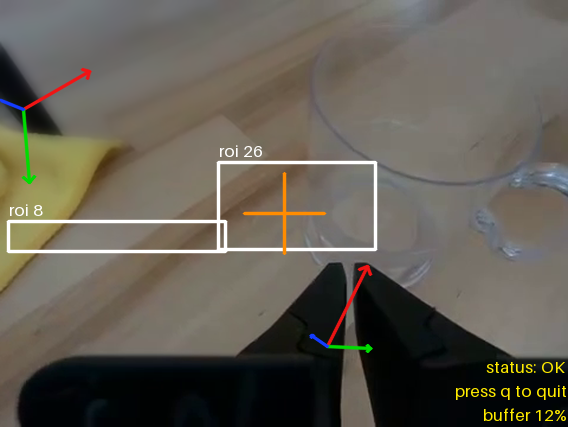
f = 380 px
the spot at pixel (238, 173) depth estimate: 19.6 centimetres
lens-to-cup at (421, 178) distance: 19.0 centimetres
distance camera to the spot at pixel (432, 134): 21.6 centimetres
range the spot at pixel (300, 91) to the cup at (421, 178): 8.9 centimetres
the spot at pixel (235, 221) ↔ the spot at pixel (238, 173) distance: 2.7 centimetres
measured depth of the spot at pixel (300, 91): 22.8 centimetres
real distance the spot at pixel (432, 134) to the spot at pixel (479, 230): 6.4 centimetres
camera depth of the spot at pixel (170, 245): 17.5 centimetres
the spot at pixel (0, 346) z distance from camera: 15.2 centimetres
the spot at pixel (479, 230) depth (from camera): 18.6 centimetres
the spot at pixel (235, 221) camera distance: 18.3 centimetres
